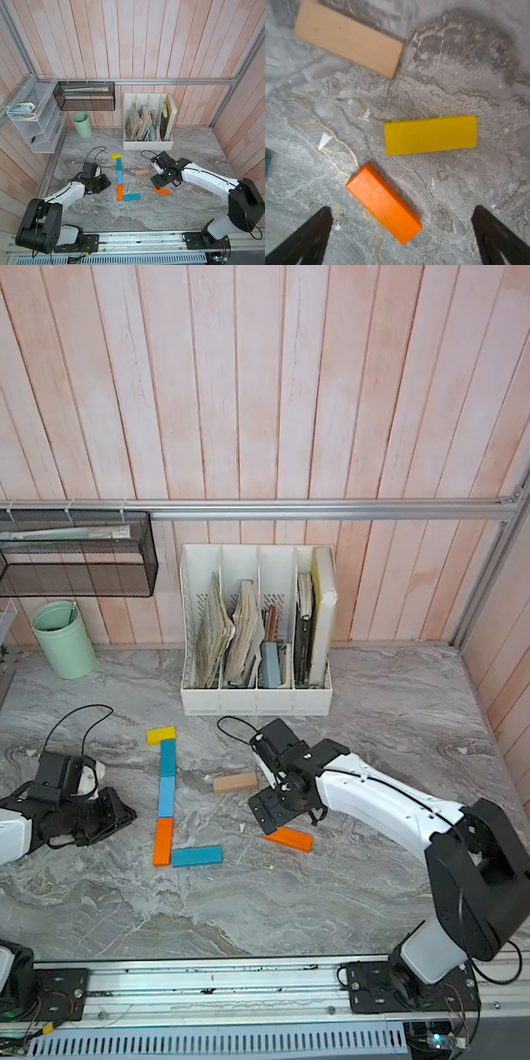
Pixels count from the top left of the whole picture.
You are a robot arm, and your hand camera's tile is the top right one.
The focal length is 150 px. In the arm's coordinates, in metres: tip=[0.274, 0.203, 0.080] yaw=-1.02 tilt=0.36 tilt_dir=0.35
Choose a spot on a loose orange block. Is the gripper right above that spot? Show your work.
Loose orange block: pixel (384, 203)
Where the gripper would land: (400, 171)
Offset right in the image ≈ -0.016 m
Offset up in the image ≈ -0.026 m
Image right, in the arm's axes = (cos(yaw), sin(yaw)) = (cos(-1.02), sin(-1.02)) = (0.523, -0.852)
Image up, in the arm's axes = (-sin(yaw), cos(yaw)) = (0.852, 0.523)
Move = offset right × image right + offset up × image up = -0.016 × (0.523, -0.852) + (-0.026) × (0.852, 0.523) = (-0.031, 0.000) m
Target = tip + move = (0.274, 0.203) + (-0.031, 0.000) = (0.243, 0.203) m
Distance to move = √((-0.031)² + 0.000²) = 0.031 m
Lined up (within 0.02 m)? 0.031 ≥ 0.02, so no
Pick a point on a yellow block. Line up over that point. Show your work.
Yellow block: pixel (431, 135)
Where the gripper would land: (400, 171)
Offset right in the image ≈ 0.030 m
Offset up in the image ≈ 0.040 m
Image right, in the arm's axes = (cos(yaw), sin(yaw)) = (cos(-1.02), sin(-1.02)) = (0.523, -0.852)
Image up, in the arm's axes = (-sin(yaw), cos(yaw)) = (0.852, 0.523)
Move = offset right × image right + offset up × image up = 0.030 × (0.523, -0.852) + 0.040 × (0.852, 0.523) = (0.050, -0.005) m
Target = tip + move = (0.274, 0.203) + (0.050, -0.005) = (0.324, 0.198) m
Distance to move = √(0.050² + (-0.005)²) = 0.050 m
Lined up before the move (within 0.02 m)? 0.050 ≥ 0.02, so no
